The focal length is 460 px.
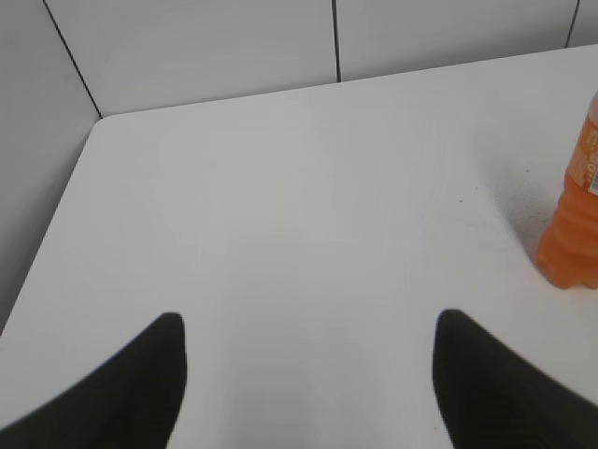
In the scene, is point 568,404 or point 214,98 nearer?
point 568,404

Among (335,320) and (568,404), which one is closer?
(568,404)

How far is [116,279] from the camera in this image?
1.568ft

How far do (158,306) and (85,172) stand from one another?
28.4cm

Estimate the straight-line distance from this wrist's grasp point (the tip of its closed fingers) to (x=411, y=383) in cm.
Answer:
26.6

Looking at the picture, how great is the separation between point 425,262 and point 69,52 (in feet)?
1.859

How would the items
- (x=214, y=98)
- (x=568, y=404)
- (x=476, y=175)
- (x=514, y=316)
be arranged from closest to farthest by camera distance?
(x=568, y=404), (x=514, y=316), (x=476, y=175), (x=214, y=98)

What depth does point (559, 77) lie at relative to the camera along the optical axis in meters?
0.628

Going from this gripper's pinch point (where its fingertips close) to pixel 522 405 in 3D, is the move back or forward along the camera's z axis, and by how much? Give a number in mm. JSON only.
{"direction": "back", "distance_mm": 42}

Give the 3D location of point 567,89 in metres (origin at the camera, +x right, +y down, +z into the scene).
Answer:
(0.350, -0.156, 0.605)

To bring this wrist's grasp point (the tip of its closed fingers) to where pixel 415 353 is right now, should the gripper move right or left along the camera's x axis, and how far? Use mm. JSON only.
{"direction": "right", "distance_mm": 90}

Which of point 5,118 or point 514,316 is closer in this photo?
point 514,316

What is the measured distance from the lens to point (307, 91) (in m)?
0.706

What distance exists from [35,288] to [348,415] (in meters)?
0.351

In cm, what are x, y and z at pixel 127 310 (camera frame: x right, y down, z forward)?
(-16.5, 9.7, 44.6)

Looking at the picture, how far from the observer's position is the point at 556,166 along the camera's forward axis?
50.3 cm

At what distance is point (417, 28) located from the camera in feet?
2.210

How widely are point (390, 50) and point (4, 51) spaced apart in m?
0.506

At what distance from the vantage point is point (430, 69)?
69.8 cm

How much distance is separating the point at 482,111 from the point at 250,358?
42.9 centimetres

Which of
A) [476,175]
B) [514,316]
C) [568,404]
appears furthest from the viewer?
[476,175]

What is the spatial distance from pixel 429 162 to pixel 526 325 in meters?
0.225

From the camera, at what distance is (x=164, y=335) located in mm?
103

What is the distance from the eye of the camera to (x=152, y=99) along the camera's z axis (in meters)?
0.715

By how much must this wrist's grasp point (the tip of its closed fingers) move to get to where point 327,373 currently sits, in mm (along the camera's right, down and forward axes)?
(20, 96, 249)

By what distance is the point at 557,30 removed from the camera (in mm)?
701

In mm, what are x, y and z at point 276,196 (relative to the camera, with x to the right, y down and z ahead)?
(-27, -14, 536)
